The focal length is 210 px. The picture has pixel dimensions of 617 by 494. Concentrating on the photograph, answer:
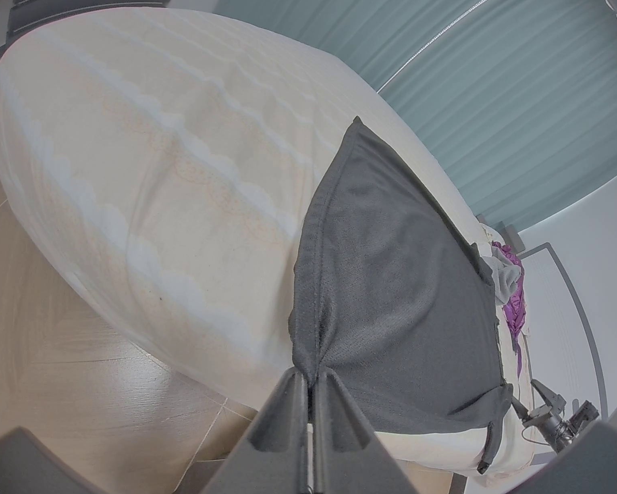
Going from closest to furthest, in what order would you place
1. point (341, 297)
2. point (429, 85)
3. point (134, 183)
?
point (134, 183), point (341, 297), point (429, 85)

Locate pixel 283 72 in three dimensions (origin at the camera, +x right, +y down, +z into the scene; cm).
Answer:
(-4.2, -29.7, 29.7)

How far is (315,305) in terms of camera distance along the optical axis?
0.118m

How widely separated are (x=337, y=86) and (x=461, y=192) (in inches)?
61.70

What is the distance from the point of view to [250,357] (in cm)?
10.2

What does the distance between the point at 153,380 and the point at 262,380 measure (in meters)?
0.409

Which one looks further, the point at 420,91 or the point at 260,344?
the point at 420,91

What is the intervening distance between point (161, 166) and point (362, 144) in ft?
0.942

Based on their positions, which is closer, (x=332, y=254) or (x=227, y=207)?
(x=227, y=207)

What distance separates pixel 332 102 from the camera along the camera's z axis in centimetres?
35.3

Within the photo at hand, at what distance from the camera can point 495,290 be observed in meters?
0.498

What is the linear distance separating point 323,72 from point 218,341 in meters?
0.664

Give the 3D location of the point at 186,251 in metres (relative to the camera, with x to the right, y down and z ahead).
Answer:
(-0.063, 0.002, 0.099)

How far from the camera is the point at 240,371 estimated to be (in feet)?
0.341

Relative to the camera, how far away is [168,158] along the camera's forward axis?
0.109 metres

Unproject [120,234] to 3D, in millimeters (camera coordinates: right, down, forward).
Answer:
(-96, -8, 85)

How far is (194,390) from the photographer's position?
356 millimetres

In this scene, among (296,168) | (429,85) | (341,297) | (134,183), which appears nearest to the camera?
(134,183)

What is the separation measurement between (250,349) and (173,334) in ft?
0.149

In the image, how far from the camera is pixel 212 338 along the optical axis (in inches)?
3.88

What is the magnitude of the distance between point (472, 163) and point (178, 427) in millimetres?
2112

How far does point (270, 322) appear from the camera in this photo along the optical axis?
10.9 centimetres

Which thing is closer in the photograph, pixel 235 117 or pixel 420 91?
pixel 235 117
